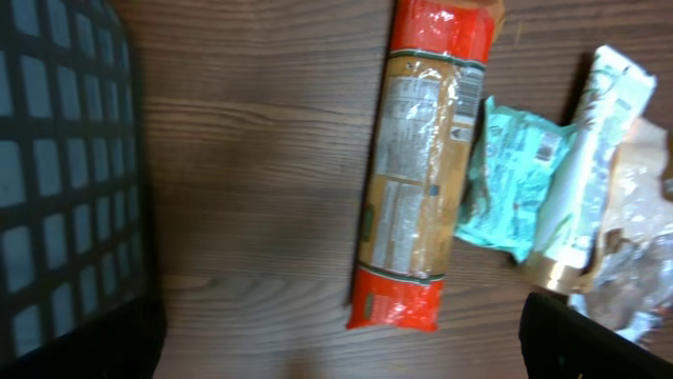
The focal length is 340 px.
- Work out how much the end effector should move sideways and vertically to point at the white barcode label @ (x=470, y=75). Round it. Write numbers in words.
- right by eleven centimetres; up by four centimetres
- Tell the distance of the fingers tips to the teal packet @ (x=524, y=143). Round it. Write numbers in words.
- twenty-six centimetres
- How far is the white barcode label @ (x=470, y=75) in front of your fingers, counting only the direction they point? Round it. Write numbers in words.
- twenty-one centimetres
